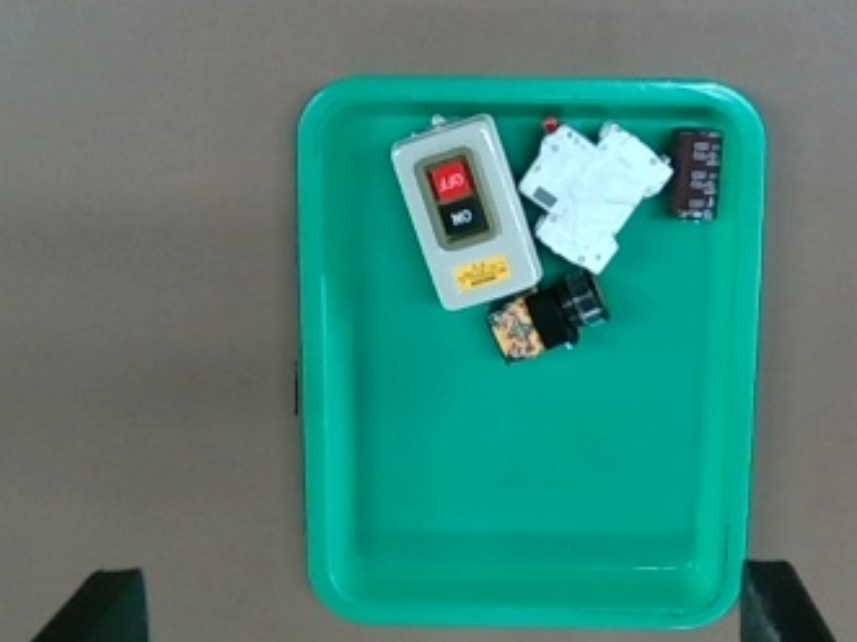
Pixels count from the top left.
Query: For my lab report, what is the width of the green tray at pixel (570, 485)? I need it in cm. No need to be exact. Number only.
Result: 26
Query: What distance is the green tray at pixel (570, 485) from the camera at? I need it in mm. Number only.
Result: 621
